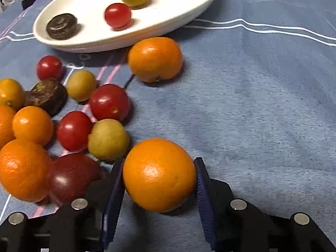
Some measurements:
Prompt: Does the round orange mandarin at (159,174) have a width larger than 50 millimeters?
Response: No

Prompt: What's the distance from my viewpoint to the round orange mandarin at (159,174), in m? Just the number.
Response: 0.095

